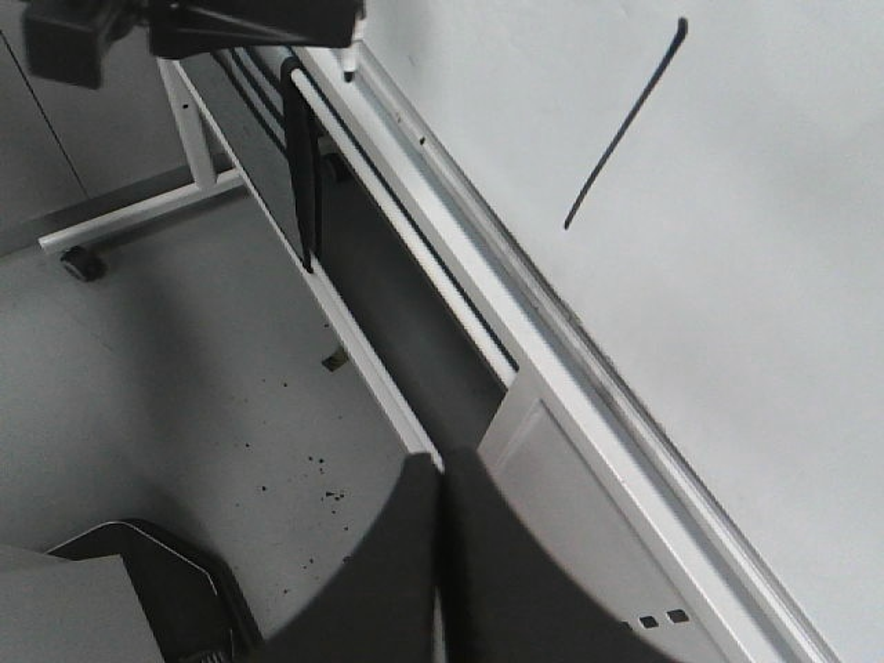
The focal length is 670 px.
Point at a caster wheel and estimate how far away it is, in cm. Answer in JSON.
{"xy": [84, 265], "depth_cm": 121.4}
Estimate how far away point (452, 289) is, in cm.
42.3
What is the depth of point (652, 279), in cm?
24.9
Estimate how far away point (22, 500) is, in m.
1.01
